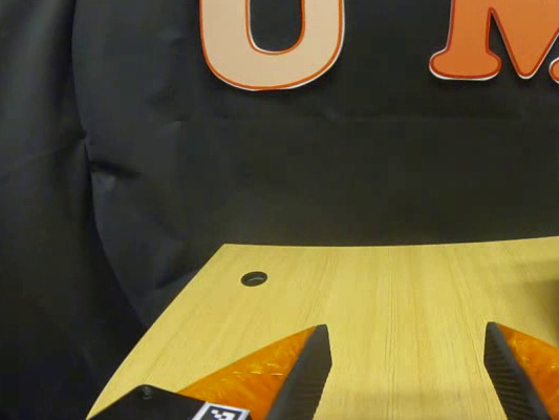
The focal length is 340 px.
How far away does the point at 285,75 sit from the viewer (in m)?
0.55

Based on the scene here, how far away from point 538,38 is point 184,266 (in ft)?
2.98

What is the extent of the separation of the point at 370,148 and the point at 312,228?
0.24 m

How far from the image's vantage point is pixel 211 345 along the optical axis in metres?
0.52

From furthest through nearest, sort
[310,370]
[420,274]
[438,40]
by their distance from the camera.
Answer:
1. [420,274]
2. [438,40]
3. [310,370]

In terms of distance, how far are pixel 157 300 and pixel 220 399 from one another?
28.13 inches

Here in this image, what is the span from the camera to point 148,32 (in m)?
0.56

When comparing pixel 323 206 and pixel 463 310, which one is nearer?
pixel 463 310

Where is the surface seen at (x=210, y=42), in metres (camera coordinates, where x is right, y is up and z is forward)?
(-0.157, 0.339, 0.556)

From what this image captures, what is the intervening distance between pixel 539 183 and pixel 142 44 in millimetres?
872

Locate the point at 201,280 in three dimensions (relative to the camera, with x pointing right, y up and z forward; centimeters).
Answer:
(-17.7, -17.1, 71.0)

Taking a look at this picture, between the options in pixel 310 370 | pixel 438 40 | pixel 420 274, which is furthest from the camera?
pixel 420 274

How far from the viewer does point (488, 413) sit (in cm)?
29.6

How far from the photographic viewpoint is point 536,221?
0.57m

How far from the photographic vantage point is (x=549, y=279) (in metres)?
0.48

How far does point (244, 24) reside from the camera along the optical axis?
1.703 feet

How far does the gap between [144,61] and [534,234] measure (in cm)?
94.1

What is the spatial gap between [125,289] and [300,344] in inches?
26.15

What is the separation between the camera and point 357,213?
2.224 ft

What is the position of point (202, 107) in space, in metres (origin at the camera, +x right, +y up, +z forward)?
(-0.166, 0.221, 0.639)

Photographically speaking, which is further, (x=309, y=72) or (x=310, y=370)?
(x=309, y=72)

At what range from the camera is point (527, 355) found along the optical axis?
0.09 meters

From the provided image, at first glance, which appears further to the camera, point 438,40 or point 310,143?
point 310,143
